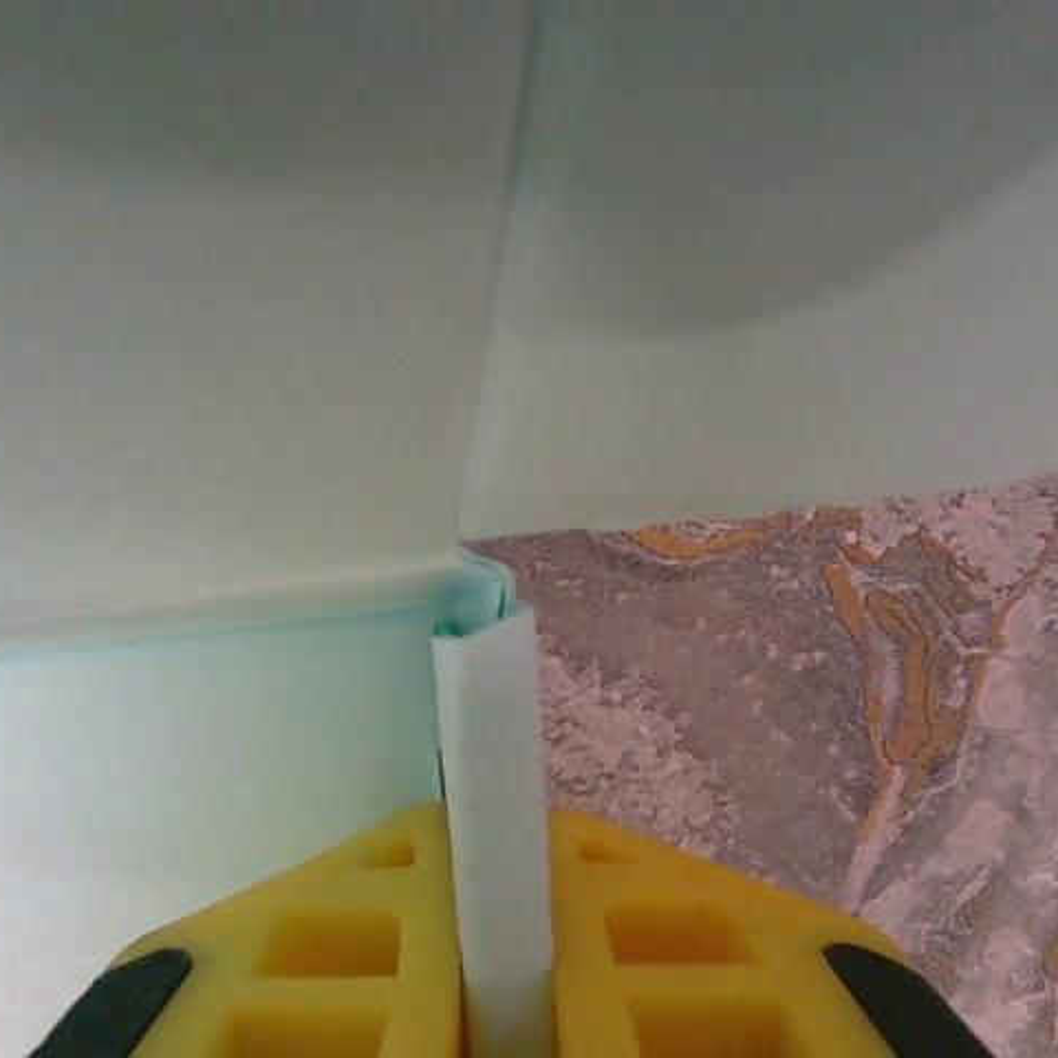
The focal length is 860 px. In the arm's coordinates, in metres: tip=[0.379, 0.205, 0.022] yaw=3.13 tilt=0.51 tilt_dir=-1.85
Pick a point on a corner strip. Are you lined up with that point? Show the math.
Corner strip: pixel (492, 838)
Going straight down, the gripper lands at: (510, 855)
Offset right in the picture ≈ -0.005 m
Offset up in the picture ≈ 0.010 m
Picture right, in the arm's axes = (cos(yaw), sin(yaw)) = (cos(3.13), sin(3.13)) = (-1.000, 0.012)
Picture up, in the arm's axes = (-sin(yaw), cos(yaw)) = (-0.012, -1.000)
Move = offset right × picture right + offset up × picture up = -0.005 × (-1.000, 0.012) + 0.010 × (-0.012, -1.000) = (0.005, -0.010) m
Target = tip + move = (0.379, 0.205) + (0.005, -0.010) = (0.384, 0.195) m
Length of the move = √(0.005² + (-0.010)²) = 0.011 m
Lined up (within 0.02 m)? 0.011 < 0.02, so yes
